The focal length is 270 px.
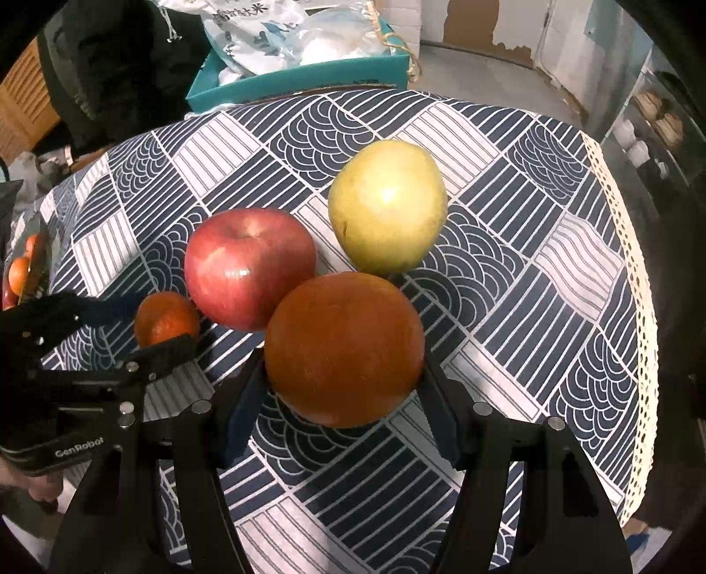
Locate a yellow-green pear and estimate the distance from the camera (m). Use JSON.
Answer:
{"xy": [388, 205], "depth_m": 0.126}

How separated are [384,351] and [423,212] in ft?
0.245

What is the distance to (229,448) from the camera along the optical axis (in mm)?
62

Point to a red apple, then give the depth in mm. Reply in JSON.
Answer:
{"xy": [249, 267], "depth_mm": 118}

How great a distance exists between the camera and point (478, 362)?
145 mm

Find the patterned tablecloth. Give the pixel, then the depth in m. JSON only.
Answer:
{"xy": [529, 264], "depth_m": 0.157}

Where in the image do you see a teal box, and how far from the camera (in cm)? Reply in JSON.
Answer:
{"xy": [305, 74], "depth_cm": 29.9}

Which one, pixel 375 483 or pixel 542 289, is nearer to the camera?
pixel 375 483

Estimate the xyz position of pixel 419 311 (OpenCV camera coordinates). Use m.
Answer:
(0.048, 0.016, 0.161)

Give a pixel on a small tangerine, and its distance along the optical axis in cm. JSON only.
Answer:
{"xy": [165, 317], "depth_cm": 13.6}

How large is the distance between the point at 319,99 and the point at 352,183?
13.6 cm

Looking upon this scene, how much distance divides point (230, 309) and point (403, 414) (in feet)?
0.359

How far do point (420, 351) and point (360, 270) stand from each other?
2.78 inches

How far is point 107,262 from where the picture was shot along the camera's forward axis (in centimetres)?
18.7

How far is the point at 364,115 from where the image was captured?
0.200 meters

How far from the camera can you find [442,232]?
0.178m

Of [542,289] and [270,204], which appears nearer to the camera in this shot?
[542,289]

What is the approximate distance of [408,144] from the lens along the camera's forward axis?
134mm

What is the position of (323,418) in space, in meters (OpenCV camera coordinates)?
(-0.007, 0.049, 0.093)

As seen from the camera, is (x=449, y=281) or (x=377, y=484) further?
(x=449, y=281)

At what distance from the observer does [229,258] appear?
117 millimetres

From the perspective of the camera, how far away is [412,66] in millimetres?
300
